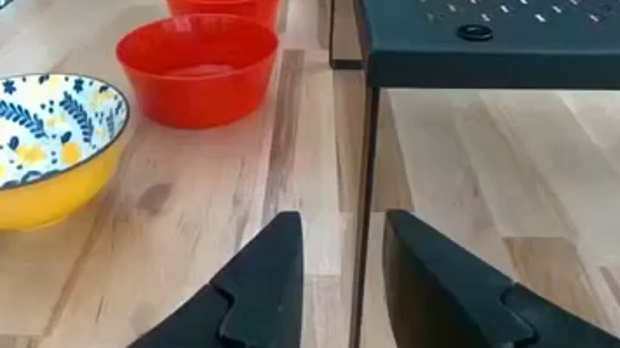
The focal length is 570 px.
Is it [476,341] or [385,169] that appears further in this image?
[385,169]

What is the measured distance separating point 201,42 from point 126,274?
229mm

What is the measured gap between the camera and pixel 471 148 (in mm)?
382

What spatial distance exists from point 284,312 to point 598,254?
0.279m

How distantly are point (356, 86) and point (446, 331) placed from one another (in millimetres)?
399

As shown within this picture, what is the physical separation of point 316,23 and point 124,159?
280 mm

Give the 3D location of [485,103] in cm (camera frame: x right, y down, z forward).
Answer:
(13.3, -5.4, 43.3)

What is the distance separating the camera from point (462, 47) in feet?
0.484

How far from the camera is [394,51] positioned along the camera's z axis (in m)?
0.146

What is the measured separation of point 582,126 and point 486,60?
30.2cm

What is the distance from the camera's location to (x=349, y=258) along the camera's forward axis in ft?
0.986

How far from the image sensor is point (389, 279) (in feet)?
0.323

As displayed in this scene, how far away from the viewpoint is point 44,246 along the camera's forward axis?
11.99 inches

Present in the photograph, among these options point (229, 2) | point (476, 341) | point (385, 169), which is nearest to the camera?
point (476, 341)

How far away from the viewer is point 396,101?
432 mm

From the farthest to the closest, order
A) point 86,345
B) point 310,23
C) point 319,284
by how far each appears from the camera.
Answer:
point 310,23 > point 319,284 > point 86,345

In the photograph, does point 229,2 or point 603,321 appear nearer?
point 603,321

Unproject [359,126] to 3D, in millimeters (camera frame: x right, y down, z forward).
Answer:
(36, -35, 410)

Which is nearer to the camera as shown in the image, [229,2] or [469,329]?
[469,329]

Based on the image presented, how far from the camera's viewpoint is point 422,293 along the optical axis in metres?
0.083

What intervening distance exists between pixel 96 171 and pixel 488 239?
21.3 centimetres

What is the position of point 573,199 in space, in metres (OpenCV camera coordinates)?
(0.156, 0.015, 0.342)

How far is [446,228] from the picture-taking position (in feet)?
1.050
